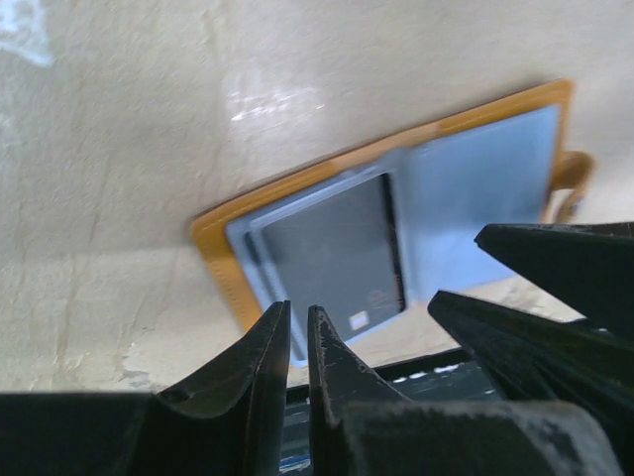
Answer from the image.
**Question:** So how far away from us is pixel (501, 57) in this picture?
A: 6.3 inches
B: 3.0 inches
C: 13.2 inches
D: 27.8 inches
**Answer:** A

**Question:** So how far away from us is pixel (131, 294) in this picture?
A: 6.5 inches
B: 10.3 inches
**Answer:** A

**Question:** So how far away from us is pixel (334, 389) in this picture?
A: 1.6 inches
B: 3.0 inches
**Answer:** B

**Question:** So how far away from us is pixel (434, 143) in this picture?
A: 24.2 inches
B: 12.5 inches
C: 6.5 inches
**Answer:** C

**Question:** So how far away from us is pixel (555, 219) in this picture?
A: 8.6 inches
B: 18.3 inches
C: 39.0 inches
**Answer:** A

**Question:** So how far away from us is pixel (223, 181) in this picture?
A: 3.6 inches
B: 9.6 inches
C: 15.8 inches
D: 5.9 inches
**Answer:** D

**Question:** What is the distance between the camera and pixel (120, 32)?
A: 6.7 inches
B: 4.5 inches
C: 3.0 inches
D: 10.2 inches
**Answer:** B

